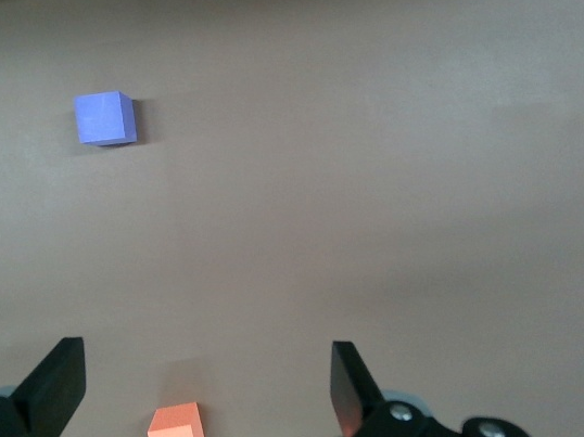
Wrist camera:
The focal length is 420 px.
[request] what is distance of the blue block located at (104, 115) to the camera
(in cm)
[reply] Looks like 53.3 centimeters.
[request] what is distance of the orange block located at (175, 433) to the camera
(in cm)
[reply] Looks like 56.2 centimeters.
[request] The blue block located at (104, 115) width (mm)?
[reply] Around 72 millimeters, I'd say.
